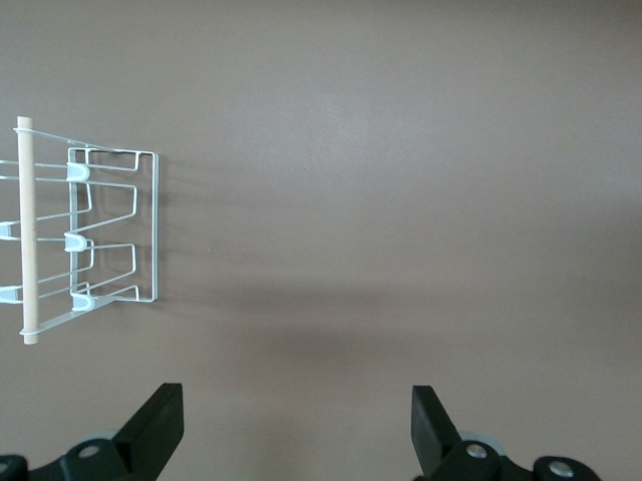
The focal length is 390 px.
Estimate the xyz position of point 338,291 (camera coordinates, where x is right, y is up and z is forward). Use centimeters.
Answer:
(2.2, -7.0, 59.4)

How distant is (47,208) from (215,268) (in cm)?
27.5

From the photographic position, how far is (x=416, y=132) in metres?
0.558

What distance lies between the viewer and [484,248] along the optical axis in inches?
22.65

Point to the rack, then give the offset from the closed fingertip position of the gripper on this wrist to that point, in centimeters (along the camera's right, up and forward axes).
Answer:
[110,234], offset (-31.9, 7.8, 43.2)

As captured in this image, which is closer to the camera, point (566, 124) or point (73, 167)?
point (73, 167)

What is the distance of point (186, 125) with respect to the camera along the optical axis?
22.47 inches

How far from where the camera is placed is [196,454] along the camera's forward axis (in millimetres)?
641

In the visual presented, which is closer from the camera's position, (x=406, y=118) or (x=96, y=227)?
(x=406, y=118)

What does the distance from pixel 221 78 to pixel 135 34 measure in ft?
0.455

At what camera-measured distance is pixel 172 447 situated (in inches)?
5.58

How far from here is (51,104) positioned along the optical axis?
1.887 feet

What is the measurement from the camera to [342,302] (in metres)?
0.596

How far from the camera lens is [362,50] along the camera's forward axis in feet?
1.793

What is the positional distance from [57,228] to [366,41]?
21.39 inches

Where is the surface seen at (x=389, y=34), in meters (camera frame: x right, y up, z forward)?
(0.092, 0.295, 0.542)

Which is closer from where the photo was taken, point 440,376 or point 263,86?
point 263,86

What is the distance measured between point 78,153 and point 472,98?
58.7cm
